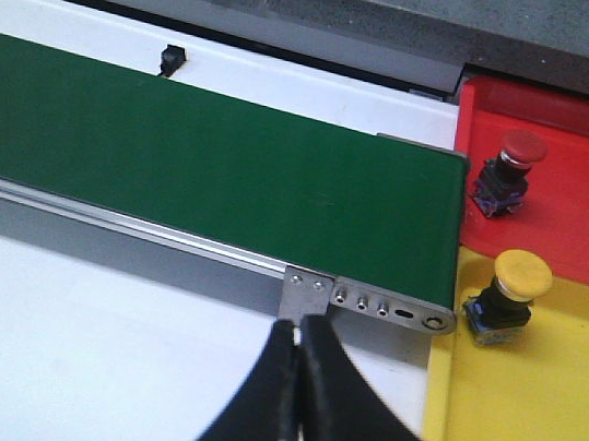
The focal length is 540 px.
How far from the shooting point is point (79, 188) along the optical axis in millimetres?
372

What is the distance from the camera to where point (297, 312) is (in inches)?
15.09

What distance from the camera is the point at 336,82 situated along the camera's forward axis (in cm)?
60.5

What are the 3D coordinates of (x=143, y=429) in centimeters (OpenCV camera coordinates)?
(-9.4, 13.0, 34.1)

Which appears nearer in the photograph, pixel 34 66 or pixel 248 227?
pixel 248 227

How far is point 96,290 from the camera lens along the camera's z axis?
15.78 inches

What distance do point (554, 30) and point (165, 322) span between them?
464mm

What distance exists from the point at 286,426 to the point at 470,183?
473 mm

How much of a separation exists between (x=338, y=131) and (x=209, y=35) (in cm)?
28.0

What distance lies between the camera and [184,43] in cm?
62.4

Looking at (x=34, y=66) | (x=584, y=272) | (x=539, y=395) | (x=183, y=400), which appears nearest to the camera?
(x=183, y=400)

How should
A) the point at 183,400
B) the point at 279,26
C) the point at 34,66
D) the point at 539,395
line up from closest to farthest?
the point at 183,400 < the point at 539,395 < the point at 34,66 < the point at 279,26

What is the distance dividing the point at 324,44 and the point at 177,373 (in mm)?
397

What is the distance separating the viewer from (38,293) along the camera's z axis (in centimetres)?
39.6

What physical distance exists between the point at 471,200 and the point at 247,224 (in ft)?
0.78

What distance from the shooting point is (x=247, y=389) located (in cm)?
8.4

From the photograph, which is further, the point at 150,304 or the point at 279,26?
the point at 279,26

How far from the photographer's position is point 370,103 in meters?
0.59

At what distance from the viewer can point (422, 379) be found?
381mm

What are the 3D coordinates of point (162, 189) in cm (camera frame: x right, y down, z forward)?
(-9.3, -2.2, 38.0)

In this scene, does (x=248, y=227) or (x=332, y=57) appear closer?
(x=248, y=227)

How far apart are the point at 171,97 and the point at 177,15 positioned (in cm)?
23.4

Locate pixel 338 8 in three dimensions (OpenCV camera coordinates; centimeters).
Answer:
(4.5, -21.7, 54.8)
